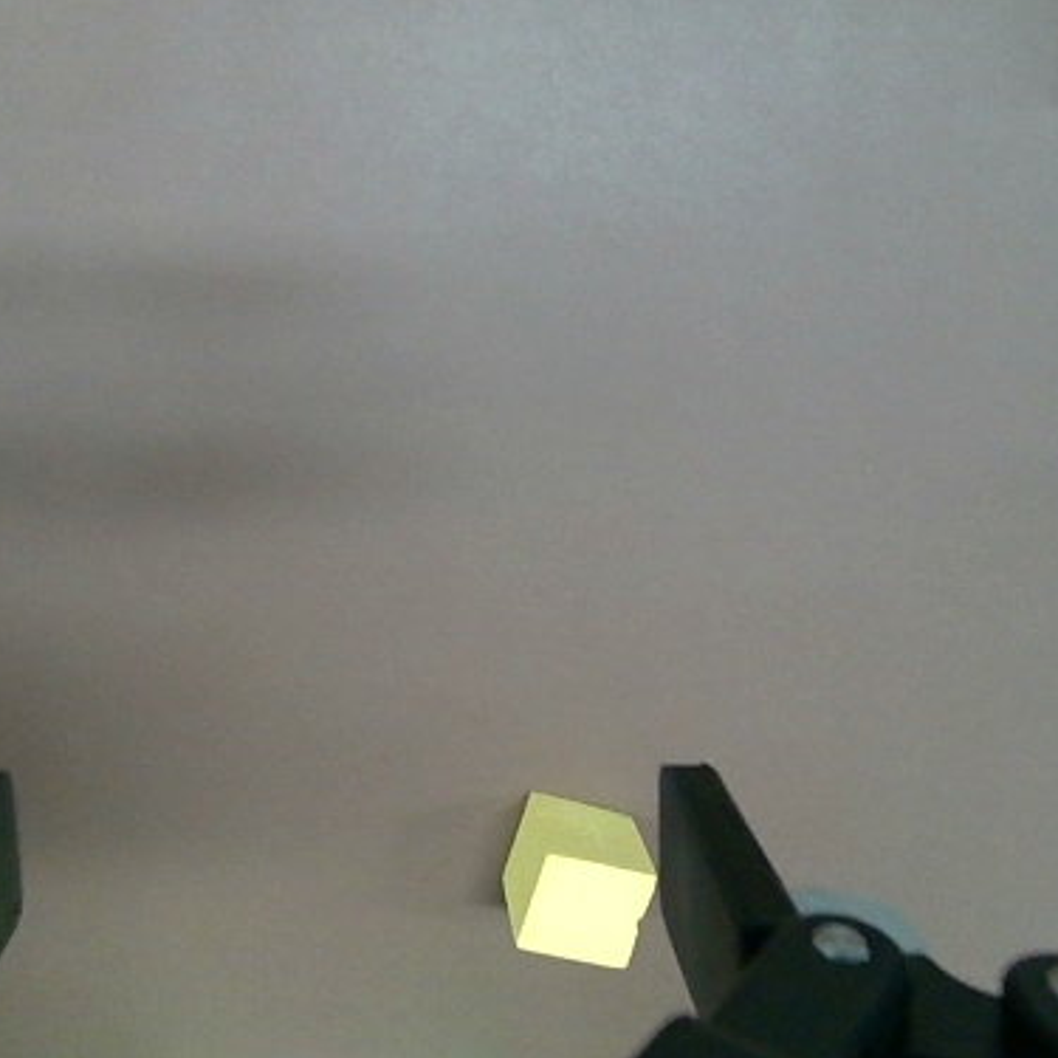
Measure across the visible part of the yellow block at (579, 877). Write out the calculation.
Physical span: about 8.4 cm
Edge pixels: (559, 957), (598, 804)
Span in the image = sqrt((598 - 559)^2 + (957 - 804)^2) = 158 px
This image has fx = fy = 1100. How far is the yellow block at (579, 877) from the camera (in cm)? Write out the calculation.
Depth = focal length * physical span / span in the image = 1100 * 8.4 / 158 = 58.5 cm
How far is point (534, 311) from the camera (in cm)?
56.6
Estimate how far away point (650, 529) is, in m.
0.593
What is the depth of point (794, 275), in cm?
56.7
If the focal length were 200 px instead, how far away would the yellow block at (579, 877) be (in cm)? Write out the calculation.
Depth = focal length * physical span / span in the image = 200 * 8.4 / 158 = 10.6 cm
